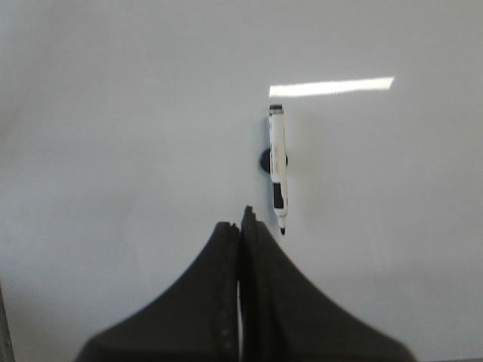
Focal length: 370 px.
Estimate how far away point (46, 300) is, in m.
0.417
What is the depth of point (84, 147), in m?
0.395
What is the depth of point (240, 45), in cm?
38.1
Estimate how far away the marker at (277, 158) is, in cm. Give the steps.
Real size: about 13.1 cm
Edge pixels: (276, 105), (280, 231)
Apparent size = sqrt((280 - 276)^2 + (231 - 105)^2) = 126 px
Depth = focal length * real size / apparent size = 370 * 13.1 / 126 = 38.5 cm
